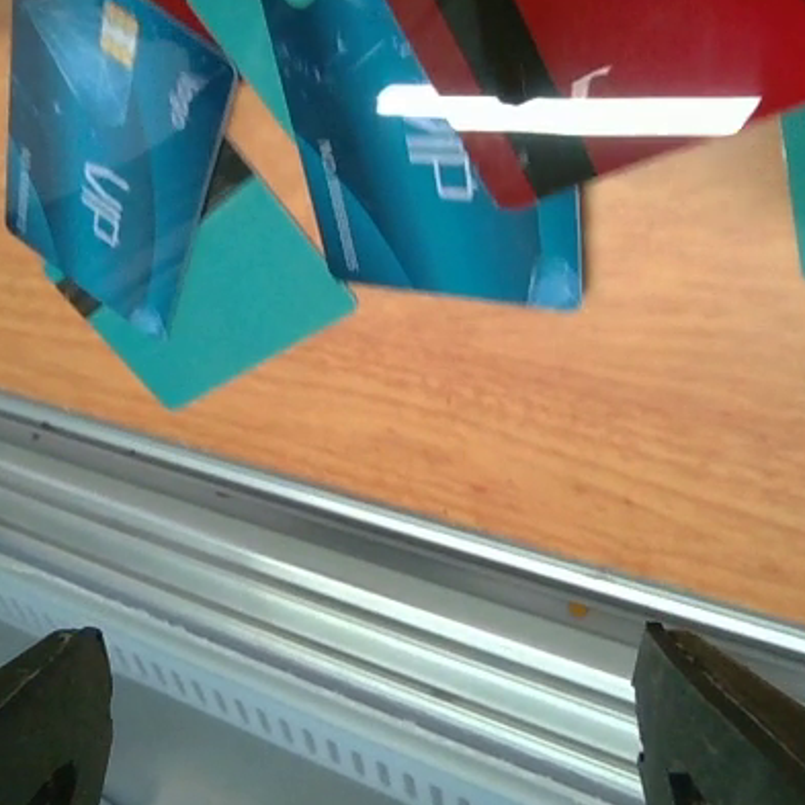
Question: A vertical line starts at the photo's centre and slides sideways. To cross the blue credit card located at (119, 95) before reaching a side edge, which way should it slide, right or left?
Answer: left

Question: A puck slides from the blue credit card located at (119, 95) horizontally toward the left border of the image. Will it go over the image's central vertical line?
Answer: no

